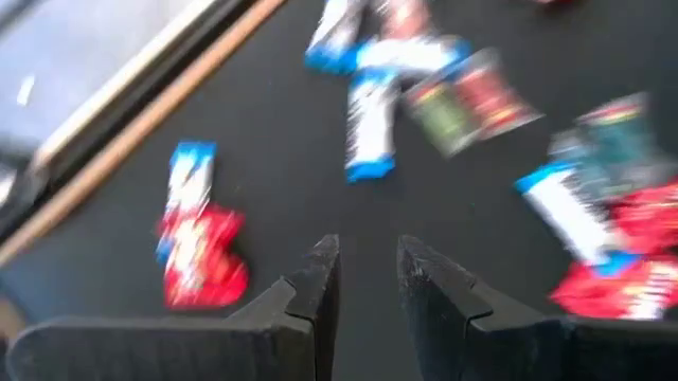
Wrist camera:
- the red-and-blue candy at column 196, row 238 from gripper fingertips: 202 millimetres
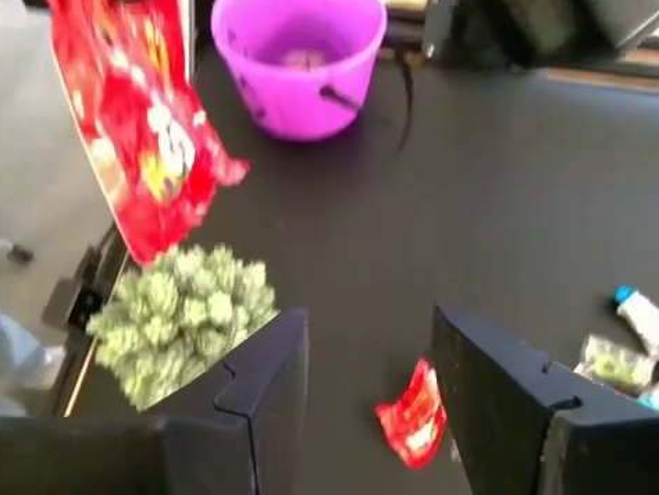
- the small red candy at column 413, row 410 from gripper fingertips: 343 millimetres
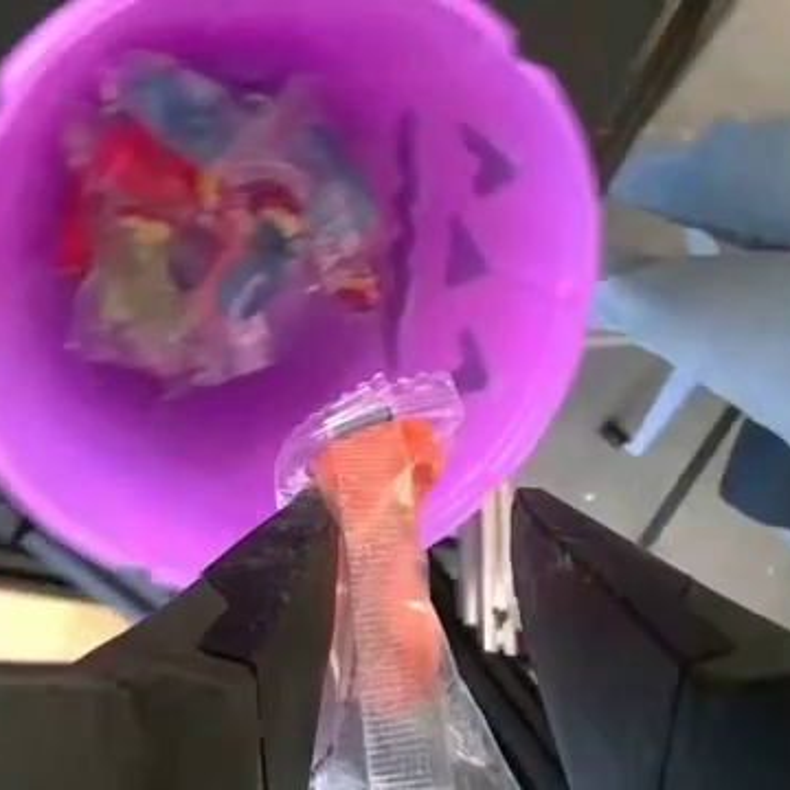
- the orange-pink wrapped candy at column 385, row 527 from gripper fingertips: 8 millimetres
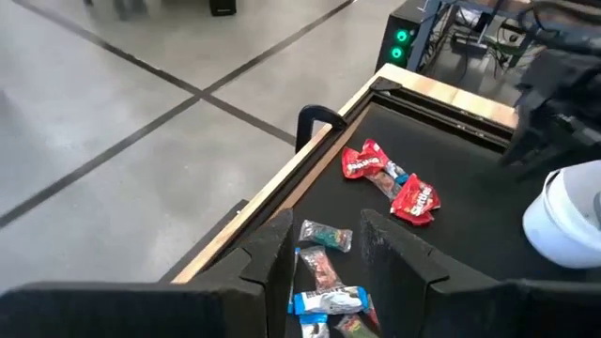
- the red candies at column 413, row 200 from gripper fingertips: 418 millimetres
